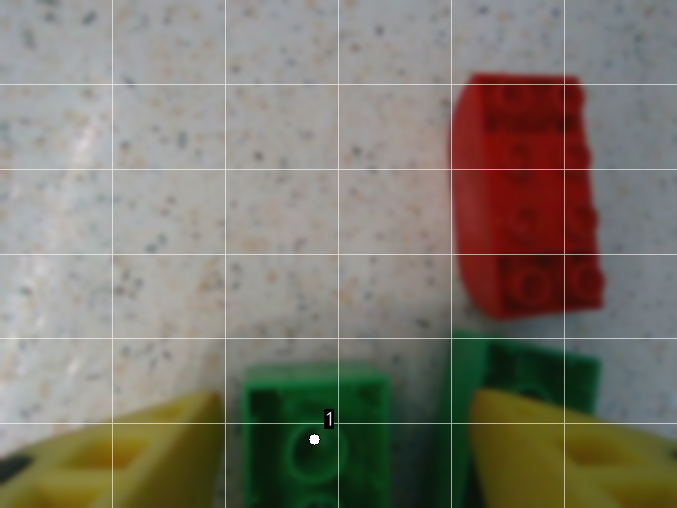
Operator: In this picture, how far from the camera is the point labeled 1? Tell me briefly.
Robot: That's 0.096 m.
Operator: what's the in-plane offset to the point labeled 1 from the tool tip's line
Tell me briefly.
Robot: Move 0.007 m to the left and 0.008 m down.
